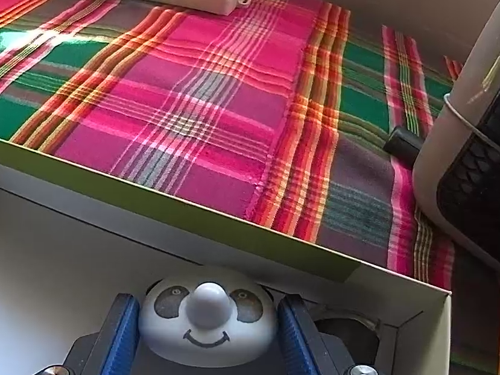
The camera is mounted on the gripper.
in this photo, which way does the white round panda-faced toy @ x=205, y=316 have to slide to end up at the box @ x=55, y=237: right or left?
left
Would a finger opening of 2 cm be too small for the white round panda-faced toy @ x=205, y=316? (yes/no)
yes
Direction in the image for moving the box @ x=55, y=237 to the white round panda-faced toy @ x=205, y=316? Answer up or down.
down
